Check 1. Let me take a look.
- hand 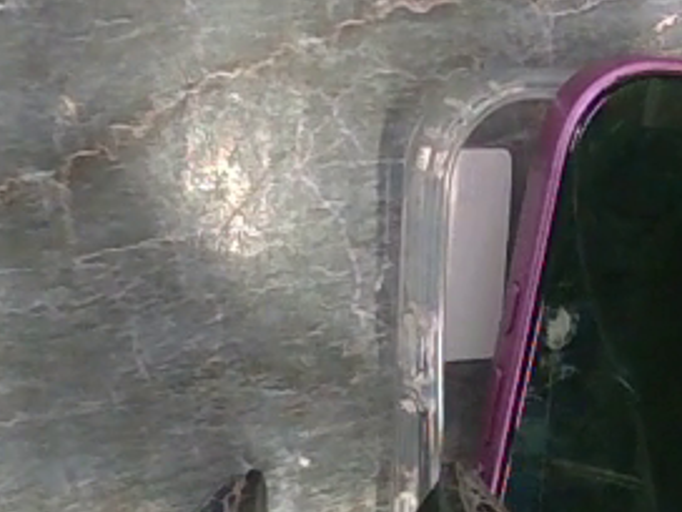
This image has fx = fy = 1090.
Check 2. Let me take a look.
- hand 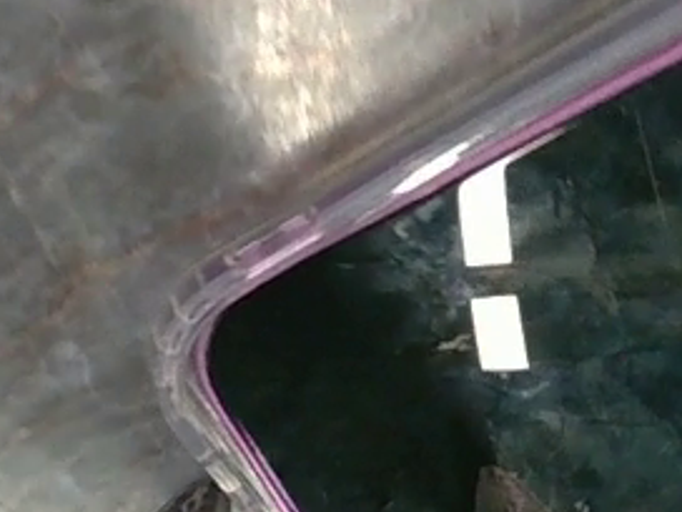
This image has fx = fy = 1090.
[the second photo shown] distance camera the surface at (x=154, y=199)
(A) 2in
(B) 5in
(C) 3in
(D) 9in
B
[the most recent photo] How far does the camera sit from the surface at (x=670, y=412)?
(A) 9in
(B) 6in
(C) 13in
B
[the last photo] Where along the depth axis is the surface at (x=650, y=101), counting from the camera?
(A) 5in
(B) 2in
A
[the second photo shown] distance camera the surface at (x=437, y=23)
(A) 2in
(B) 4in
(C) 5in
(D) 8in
C
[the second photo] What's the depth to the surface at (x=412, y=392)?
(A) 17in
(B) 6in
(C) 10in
B
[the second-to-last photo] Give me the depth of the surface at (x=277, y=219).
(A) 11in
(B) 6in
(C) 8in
B
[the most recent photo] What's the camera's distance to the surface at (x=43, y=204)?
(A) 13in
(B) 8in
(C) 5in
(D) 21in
C
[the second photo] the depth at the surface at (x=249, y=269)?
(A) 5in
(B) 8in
A
